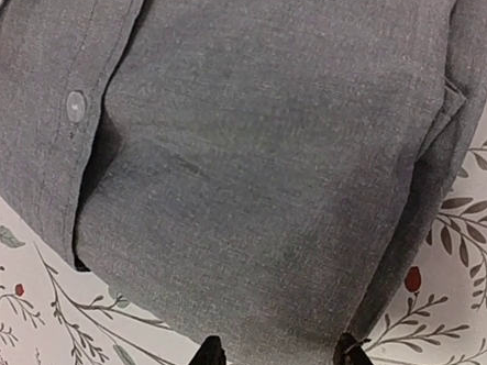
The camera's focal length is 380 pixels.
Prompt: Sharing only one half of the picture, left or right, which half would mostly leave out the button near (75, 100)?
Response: Right.

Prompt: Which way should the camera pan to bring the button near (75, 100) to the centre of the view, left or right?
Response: Left.

